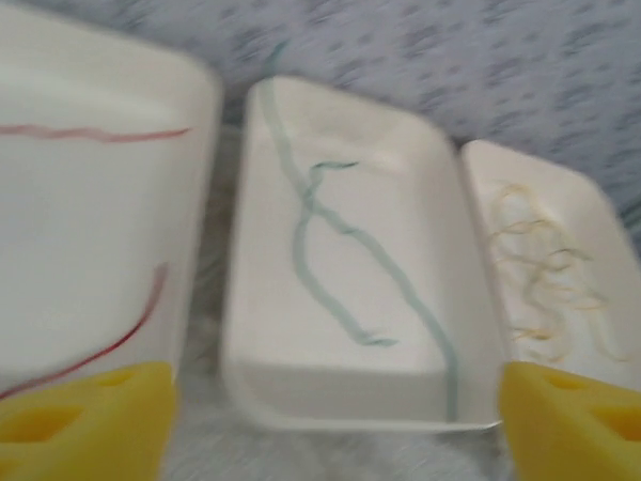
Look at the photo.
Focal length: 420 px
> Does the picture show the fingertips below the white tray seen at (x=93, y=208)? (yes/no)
Yes
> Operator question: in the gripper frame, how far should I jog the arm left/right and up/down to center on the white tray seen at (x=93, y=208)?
Left by 21.9 cm, down by 7.5 cm
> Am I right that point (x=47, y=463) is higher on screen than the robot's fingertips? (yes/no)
No
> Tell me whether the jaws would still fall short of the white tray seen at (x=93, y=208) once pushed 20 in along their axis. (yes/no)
No
